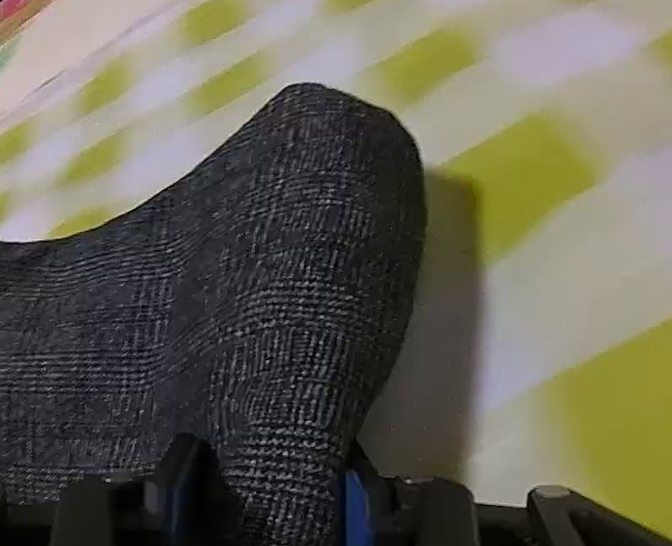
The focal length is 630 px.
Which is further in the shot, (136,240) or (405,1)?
(405,1)

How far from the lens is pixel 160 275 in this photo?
0.18m

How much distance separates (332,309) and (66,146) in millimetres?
393

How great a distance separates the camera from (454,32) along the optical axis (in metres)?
0.31

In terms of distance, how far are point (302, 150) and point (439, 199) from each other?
90mm

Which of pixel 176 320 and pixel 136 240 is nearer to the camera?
pixel 176 320

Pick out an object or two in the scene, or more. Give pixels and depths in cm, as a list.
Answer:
- pants [184, 289]: 17.1 cm

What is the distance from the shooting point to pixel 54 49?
604 mm

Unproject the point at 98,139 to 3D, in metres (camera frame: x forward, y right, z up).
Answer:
(0.432, -0.172, 0.100)

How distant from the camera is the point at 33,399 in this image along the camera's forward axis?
0.592 ft

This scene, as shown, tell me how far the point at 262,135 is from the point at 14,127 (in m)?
0.46

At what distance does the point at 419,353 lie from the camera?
7.91 inches

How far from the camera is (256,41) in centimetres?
42.3

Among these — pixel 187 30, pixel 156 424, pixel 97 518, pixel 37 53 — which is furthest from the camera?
pixel 37 53

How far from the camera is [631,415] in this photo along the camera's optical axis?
0.499ft

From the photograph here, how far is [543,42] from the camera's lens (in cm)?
26.6

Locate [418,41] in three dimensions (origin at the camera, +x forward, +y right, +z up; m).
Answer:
(0.319, 0.046, 0.123)

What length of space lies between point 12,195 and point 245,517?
1.340 ft
